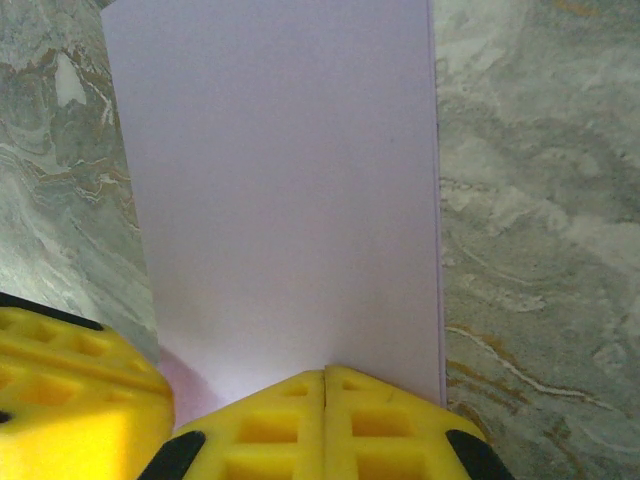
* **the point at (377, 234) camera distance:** 79 millimetres
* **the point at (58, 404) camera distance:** 93 millimetres
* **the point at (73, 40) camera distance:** 129 millimetres
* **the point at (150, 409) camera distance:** 98 millimetres
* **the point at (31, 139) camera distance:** 165 millimetres
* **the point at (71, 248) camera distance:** 165 millimetres
